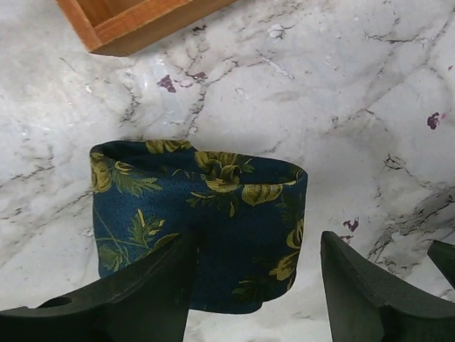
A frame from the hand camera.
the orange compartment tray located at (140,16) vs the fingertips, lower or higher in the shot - higher
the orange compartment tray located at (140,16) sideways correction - left by 0.041 meters
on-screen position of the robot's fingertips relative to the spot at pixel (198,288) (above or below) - above
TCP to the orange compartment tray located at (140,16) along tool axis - 0.046 meters
